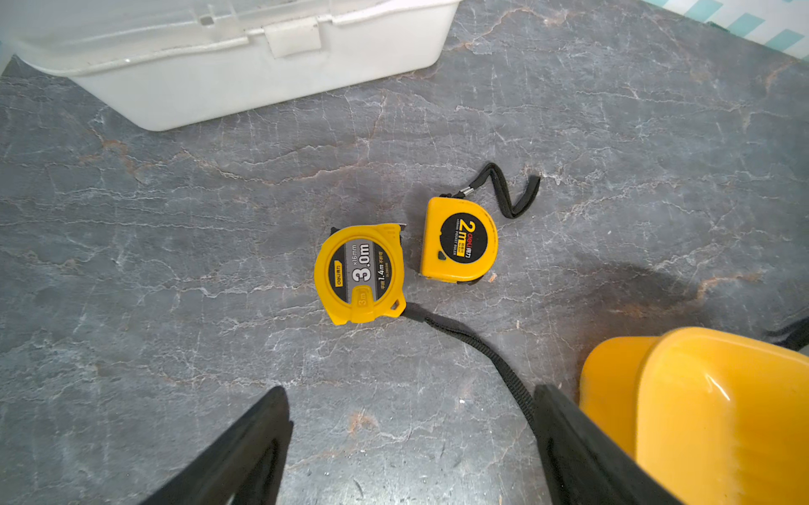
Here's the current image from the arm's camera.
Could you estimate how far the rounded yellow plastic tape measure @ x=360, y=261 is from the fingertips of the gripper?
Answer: 101 mm
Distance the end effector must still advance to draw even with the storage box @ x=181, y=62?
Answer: 126 mm
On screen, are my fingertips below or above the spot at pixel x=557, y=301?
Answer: below
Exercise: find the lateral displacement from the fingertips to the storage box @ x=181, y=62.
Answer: left 130 mm
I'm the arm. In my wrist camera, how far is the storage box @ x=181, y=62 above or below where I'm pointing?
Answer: up 103 mm
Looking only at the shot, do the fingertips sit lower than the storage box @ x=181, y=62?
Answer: yes
